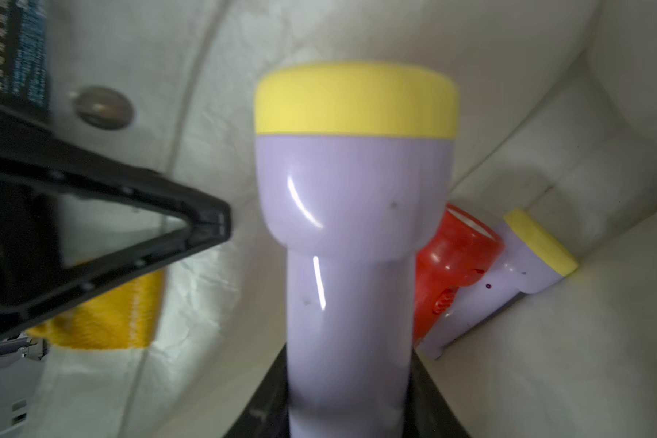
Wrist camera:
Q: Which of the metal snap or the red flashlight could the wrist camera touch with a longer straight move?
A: the red flashlight
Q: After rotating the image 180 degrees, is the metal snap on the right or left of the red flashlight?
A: right
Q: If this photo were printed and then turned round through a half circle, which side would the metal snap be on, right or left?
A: right
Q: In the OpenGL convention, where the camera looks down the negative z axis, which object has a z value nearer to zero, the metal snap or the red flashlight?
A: the metal snap
